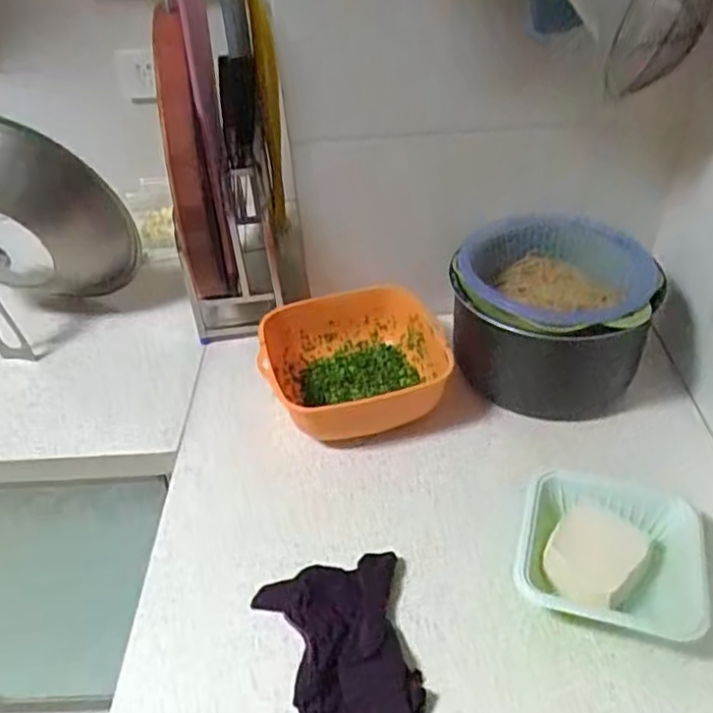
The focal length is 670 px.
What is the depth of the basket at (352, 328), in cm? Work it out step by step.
Edges: (257, 364), (455, 364)
Actual span ~ 23.2 cm
Span in pixels = 455 - 257 = 198 px
Depth = focal length * actual span / span in pixels = 670 * 23.2 / 198 = 78.5 cm
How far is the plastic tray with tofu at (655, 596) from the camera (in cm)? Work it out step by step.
Edges: (519, 536), (708, 583)
Actual span ~ 17.7 cm
Span in pixels = sqrt((708 - 519)**2 + (583 - 536)**2) = 195 px
Depth = focal length * actual span / span in pixels = 670 * 17.7 / 195 = 60.8 cm
